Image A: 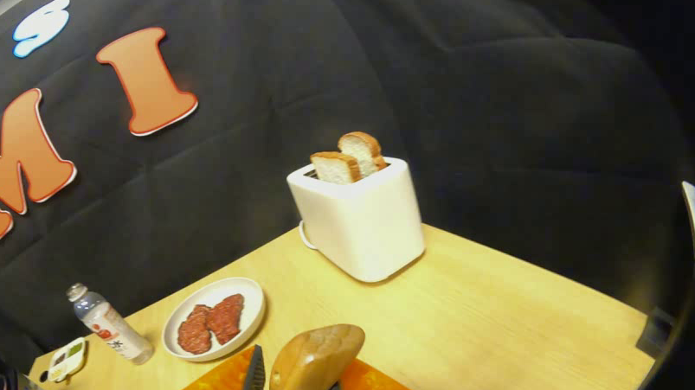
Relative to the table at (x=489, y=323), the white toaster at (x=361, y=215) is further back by 8.1 centimetres.
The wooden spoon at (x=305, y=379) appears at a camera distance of 7.9 centimetres.
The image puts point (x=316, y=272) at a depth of 42.4 centimetres.
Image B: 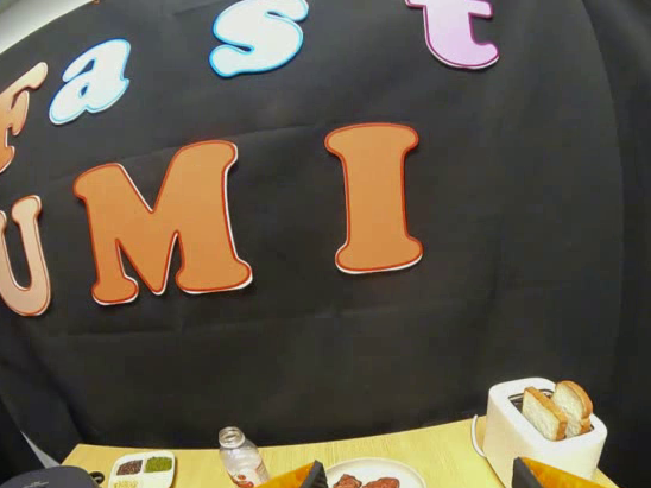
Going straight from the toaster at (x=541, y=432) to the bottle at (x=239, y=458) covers 42.0 centimetres.
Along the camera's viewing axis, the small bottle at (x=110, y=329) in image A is 24.6 centimetres out.
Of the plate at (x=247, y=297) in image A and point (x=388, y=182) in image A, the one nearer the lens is point (x=388, y=182) in image A.
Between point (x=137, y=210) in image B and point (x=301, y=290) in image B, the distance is 35.7 centimetres.
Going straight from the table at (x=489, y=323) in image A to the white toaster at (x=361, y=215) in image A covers 19.8 centimetres.
